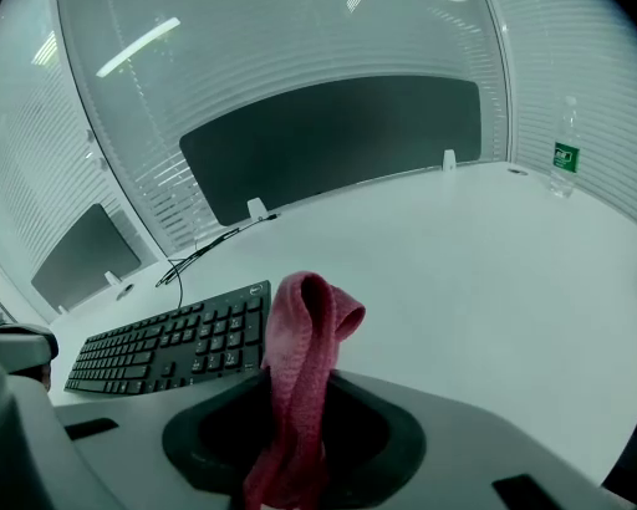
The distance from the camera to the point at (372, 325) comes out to 6 in.
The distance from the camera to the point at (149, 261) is 18 in.
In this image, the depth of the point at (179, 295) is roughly 11 in.
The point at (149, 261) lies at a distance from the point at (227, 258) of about 15 in.
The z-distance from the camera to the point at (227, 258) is 13 in.
